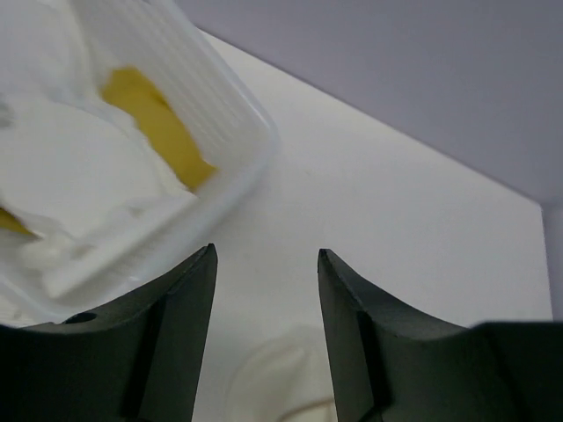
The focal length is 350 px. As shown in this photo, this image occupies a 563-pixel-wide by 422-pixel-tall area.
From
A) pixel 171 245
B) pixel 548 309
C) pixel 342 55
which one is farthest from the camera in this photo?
pixel 548 309

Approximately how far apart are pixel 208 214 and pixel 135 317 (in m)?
0.23

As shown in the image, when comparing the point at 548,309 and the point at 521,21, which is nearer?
the point at 521,21

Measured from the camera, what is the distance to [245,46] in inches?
18.94

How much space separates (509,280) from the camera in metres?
0.64

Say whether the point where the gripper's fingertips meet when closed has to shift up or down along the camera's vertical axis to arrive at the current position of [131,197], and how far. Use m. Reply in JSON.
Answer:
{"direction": "up", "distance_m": 0.033}

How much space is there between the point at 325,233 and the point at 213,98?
9.06 inches

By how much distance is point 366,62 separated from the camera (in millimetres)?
477

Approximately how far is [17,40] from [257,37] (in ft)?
0.89

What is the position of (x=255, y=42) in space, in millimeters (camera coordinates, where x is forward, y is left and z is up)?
(472, 34, 235)

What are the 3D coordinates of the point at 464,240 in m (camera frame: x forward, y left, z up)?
(0.607, -0.326, -0.048)

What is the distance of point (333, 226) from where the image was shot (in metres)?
0.48

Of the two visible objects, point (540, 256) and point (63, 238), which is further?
point (540, 256)

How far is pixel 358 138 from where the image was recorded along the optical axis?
0.54 meters

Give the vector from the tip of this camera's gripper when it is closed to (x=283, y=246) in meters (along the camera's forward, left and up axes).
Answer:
(0.292, -0.010, -0.025)

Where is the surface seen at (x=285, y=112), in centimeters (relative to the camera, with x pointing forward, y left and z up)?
(49.0, -0.7, 14.4)

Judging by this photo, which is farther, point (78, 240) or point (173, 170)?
point (173, 170)

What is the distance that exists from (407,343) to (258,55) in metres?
0.51

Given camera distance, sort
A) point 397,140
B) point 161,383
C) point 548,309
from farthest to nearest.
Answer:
point 548,309 → point 397,140 → point 161,383

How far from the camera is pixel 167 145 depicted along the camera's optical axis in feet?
1.21

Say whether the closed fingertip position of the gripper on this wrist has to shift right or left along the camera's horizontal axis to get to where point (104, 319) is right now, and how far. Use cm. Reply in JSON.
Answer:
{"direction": "left", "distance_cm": 3.1}

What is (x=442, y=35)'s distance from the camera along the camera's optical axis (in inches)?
16.44

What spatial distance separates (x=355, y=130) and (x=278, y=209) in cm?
20.0

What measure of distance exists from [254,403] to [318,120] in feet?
1.26

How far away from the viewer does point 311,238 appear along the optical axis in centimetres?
46.3

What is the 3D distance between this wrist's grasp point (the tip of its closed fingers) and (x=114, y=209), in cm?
23.6

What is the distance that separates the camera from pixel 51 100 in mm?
349
